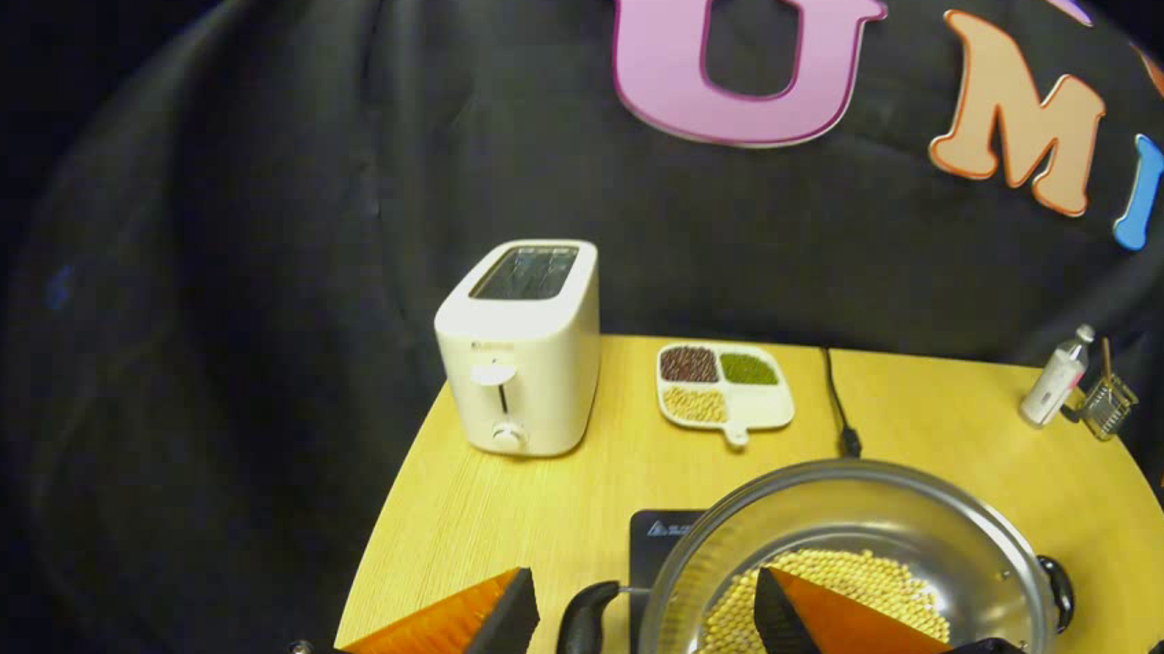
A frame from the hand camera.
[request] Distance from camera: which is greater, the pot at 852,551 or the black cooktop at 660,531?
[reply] the black cooktop
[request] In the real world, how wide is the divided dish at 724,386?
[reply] 6.2 inches
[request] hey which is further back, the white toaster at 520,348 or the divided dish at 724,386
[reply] the divided dish
